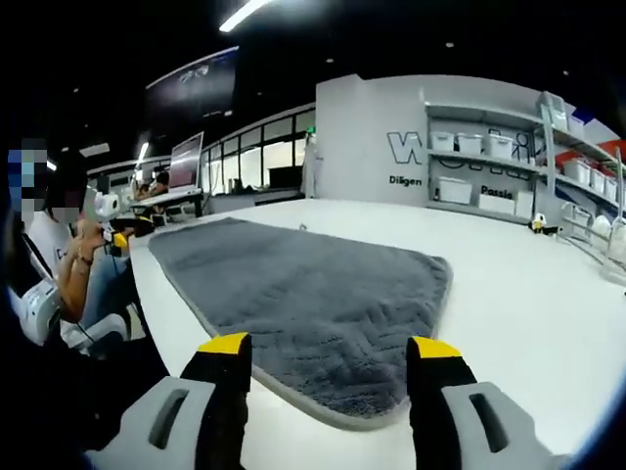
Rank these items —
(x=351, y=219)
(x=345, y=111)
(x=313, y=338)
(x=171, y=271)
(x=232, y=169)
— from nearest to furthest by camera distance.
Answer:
1. (x=313, y=338)
2. (x=171, y=271)
3. (x=351, y=219)
4. (x=345, y=111)
5. (x=232, y=169)

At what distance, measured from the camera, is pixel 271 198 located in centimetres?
265.6

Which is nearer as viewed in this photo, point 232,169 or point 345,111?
point 345,111

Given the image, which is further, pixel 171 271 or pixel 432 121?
pixel 432 121

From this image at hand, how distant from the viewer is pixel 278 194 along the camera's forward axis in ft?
8.94

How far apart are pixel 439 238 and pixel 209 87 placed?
1031 millimetres

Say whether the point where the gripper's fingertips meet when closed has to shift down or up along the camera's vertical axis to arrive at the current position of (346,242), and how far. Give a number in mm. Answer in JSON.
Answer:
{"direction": "up", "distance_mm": 59}

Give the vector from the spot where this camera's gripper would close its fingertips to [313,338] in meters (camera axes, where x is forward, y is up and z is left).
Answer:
(0.033, -0.024, 0.021)

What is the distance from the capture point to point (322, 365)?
0.13 metres

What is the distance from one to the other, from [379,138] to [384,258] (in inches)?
108.27

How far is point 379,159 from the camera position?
2.64 metres

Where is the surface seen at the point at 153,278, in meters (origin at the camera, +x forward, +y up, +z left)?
(0.255, -0.058, 0.290)

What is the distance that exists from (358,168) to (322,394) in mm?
2963

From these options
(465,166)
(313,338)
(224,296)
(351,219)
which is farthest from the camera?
(465,166)

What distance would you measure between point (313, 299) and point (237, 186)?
289.5 cm

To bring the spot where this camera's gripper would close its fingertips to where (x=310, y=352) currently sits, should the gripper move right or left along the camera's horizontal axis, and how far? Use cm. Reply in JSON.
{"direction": "left", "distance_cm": 2.3}

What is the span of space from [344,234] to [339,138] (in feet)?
8.95

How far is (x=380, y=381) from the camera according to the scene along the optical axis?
4.55 inches

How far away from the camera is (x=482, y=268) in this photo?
28.5cm

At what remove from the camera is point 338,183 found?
2948 mm

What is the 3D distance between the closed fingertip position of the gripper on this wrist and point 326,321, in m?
0.06

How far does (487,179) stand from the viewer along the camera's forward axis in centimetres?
191.3

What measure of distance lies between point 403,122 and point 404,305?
9.490 feet

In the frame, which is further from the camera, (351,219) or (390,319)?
(351,219)

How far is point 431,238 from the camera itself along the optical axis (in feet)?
1.51

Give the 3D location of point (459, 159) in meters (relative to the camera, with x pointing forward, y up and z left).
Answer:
(2.053, 1.071, -1.688)

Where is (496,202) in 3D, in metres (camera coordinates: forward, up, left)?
(1.637, 0.452, -1.849)
